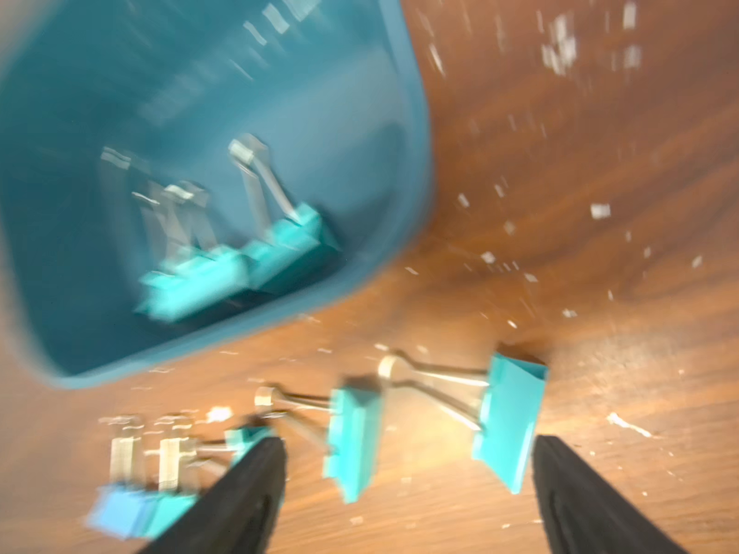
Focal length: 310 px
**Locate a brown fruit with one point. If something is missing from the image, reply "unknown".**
unknown

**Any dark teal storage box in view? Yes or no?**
Yes

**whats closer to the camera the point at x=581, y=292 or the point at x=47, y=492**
The point at x=581, y=292

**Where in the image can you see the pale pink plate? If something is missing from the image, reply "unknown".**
unknown

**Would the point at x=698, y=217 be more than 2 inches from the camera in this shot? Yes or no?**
Yes

